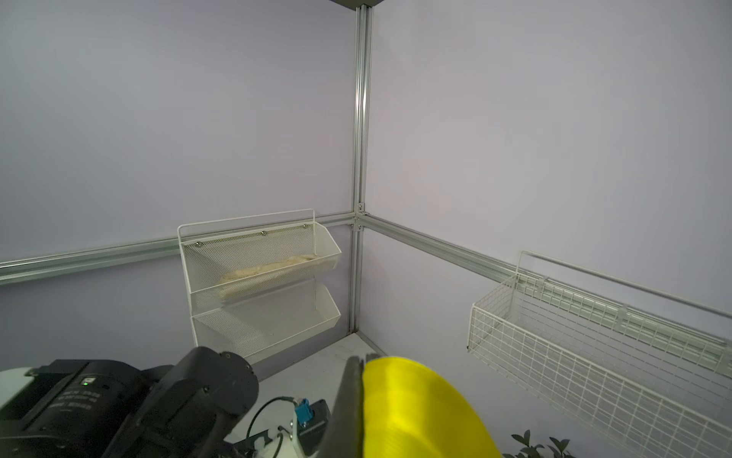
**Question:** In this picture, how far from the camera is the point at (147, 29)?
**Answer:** 45.4cm.

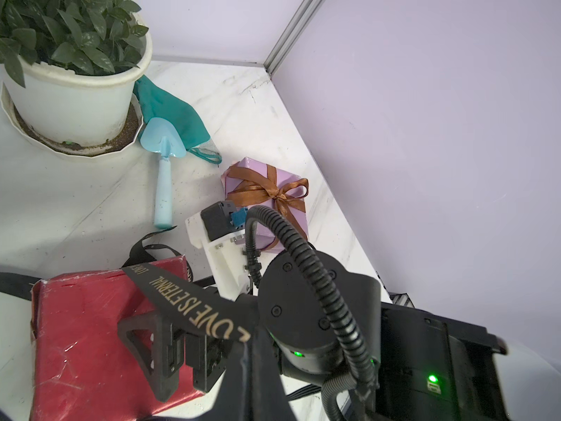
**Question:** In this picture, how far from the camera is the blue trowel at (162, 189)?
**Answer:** 34.3cm.

